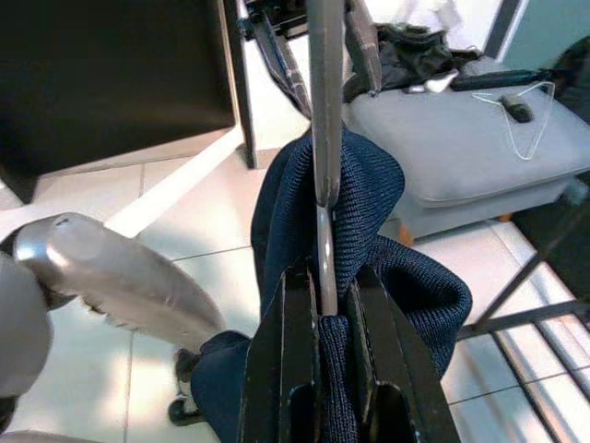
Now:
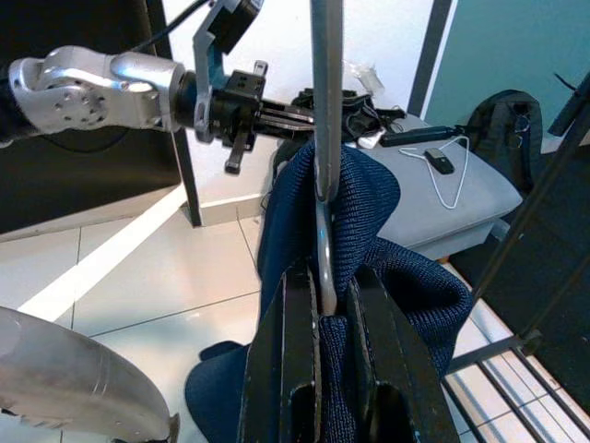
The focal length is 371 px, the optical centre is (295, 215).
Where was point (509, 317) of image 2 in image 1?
[573, 281]
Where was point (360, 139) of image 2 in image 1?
[429, 82]
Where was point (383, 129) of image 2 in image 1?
[455, 71]
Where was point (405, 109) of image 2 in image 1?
[482, 50]
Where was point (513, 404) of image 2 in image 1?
[567, 366]
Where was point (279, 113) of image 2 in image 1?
moved
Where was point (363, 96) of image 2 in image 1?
[437, 32]
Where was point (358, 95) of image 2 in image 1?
[431, 32]
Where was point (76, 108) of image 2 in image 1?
moved
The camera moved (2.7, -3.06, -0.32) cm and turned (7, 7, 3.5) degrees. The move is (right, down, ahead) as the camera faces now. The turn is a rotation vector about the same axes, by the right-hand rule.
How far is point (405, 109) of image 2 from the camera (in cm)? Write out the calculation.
Same point in image 1: (482, 50)
Lens distortion: small
Corrected for the turn = (482, 50) rotated by (-7, -7, -3.5) degrees = (413, 100)
Disparity in y = 100 - 109 = -9 px, too small to triangulate
Depth by eye ≈ 127.5 cm
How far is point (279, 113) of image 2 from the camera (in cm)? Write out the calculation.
Same point in image 1: it moved, so can't triangulate
Depth by eye ≈ 31.7 cm
